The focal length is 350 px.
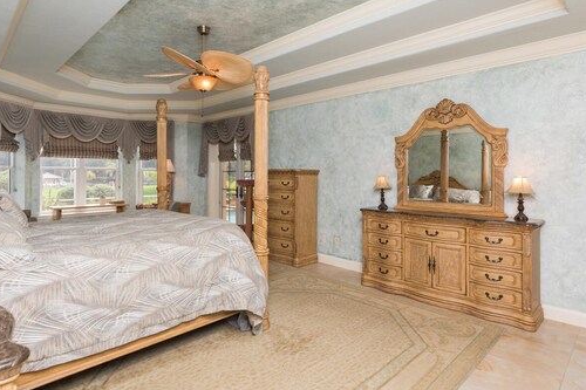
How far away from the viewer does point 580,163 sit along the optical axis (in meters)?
3.21

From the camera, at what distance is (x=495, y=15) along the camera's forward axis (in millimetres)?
2912

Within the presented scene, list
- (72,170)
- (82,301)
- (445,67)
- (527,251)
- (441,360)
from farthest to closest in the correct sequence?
1. (72,170)
2. (445,67)
3. (527,251)
4. (441,360)
5. (82,301)

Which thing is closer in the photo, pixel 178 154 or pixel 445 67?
pixel 445 67

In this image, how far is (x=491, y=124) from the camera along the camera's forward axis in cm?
364

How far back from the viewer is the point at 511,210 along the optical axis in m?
3.60

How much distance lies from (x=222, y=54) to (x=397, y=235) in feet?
8.53

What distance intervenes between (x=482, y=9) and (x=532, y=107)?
1130mm

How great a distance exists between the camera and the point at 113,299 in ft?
6.89

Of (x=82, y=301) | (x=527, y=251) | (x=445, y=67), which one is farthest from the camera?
(x=445, y=67)

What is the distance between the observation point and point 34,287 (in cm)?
180

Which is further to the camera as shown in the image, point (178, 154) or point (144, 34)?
point (178, 154)

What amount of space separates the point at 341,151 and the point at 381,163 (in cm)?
62

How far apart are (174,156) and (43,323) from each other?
535cm

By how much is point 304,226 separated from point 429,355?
2595 millimetres

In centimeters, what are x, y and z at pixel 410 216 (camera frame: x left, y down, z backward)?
(-123, 21, -382)

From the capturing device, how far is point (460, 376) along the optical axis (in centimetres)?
239

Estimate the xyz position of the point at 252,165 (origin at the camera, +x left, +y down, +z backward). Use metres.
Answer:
(0.74, -0.53, -6.23)

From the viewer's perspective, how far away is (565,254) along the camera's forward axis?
3330 millimetres

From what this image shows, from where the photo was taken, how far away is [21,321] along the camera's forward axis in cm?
173

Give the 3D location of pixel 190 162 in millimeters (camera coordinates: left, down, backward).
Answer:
(2111, -678, -7033)

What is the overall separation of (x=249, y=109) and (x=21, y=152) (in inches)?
146

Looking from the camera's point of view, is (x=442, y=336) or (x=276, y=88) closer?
(x=442, y=336)
